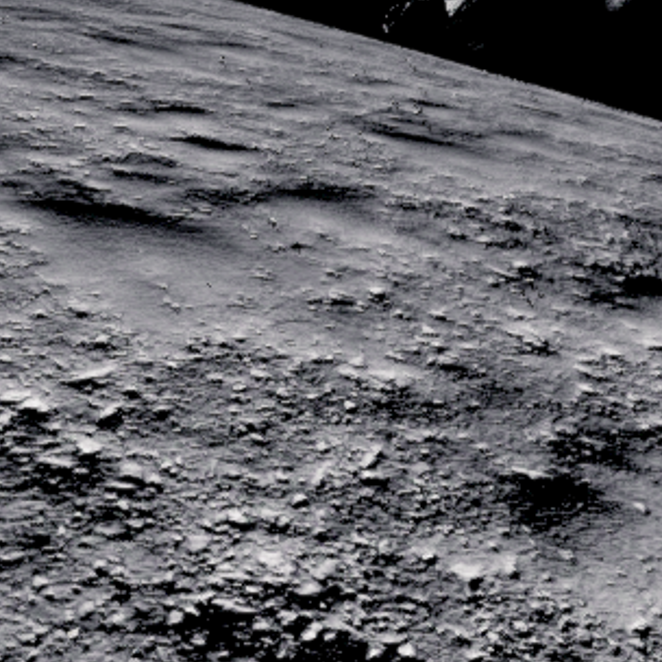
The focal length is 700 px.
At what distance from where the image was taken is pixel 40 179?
4.24 metres

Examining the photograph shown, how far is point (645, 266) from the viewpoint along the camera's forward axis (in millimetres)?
5403

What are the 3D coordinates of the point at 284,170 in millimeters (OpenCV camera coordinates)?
(-396, -1221, 5497)

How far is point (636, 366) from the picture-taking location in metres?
3.87

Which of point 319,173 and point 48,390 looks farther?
point 319,173

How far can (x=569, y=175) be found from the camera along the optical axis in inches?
287

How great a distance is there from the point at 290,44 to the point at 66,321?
372 inches

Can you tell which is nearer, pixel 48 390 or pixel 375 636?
pixel 375 636

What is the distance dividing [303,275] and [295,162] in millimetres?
2166

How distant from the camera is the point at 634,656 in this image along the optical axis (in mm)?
2128

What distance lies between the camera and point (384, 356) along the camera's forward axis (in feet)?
10.8

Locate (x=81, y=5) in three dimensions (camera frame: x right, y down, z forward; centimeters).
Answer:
(-387, -502, 1058)

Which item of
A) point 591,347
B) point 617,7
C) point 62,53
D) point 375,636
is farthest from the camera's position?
point 617,7

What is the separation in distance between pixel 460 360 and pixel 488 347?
258mm

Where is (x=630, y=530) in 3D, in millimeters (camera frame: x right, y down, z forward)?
(1014, 706, 2642)

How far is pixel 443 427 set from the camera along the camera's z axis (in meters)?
2.91

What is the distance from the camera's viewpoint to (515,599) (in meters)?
2.19

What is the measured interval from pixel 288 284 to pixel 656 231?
3760 mm

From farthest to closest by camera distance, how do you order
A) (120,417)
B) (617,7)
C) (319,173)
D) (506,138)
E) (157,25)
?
(617,7), (157,25), (506,138), (319,173), (120,417)

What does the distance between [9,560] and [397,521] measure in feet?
4.06

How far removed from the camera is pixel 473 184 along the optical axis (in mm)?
6306

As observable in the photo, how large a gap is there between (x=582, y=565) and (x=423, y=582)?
0.59 m

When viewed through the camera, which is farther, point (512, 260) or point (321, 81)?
point (321, 81)
